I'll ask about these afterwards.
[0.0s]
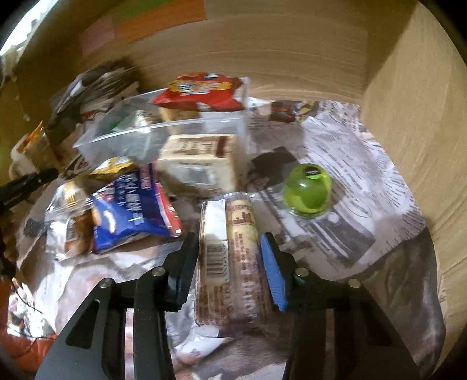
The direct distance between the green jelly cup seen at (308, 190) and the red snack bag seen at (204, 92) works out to 13.3 cm.
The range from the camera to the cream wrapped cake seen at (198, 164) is 15.2 cm.
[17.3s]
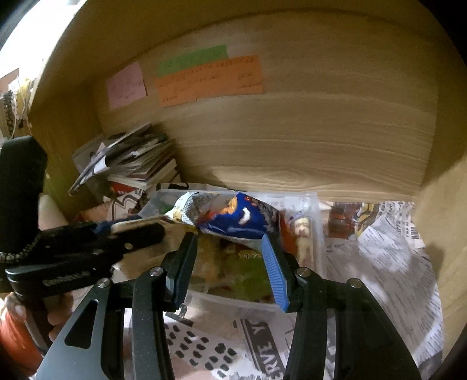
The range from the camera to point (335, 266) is 20.2 cm.
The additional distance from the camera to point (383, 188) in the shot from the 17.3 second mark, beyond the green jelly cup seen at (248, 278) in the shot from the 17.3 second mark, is 6.0 cm.
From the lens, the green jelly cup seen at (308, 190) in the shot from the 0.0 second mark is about 14.5 cm away.
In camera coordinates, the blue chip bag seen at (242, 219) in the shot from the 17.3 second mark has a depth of 17.7 cm.
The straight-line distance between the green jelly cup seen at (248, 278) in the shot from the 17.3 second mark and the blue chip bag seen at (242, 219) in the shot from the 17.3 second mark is 6.3 cm.
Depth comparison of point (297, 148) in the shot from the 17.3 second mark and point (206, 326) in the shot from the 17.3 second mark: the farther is point (297, 148) in the shot from the 17.3 second mark.
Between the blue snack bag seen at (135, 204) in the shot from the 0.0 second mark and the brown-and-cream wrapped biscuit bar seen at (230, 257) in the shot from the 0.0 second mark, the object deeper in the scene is the blue snack bag.
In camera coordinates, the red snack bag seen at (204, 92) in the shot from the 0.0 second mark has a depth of 15.5 cm.
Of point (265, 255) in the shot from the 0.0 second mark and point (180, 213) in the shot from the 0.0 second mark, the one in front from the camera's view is point (265, 255) in the shot from the 0.0 second mark.
